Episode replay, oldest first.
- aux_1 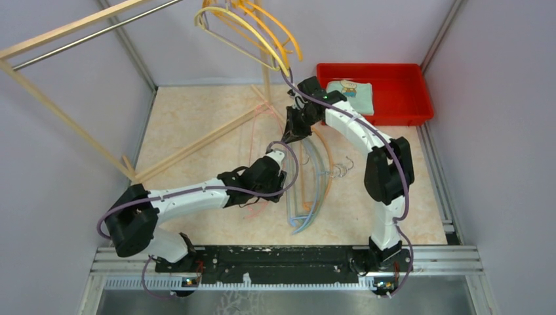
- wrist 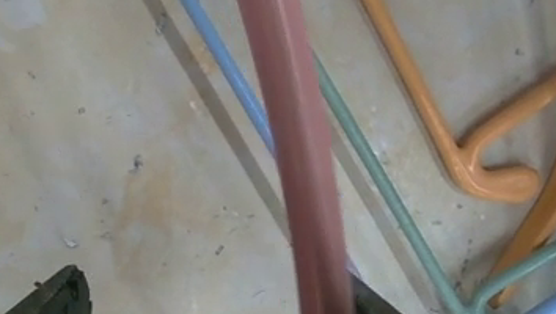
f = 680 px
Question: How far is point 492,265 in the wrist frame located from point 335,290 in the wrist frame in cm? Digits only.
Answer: 13.6

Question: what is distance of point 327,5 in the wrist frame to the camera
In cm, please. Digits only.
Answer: 21.6

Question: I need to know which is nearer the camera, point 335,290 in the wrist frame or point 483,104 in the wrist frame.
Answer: point 335,290 in the wrist frame

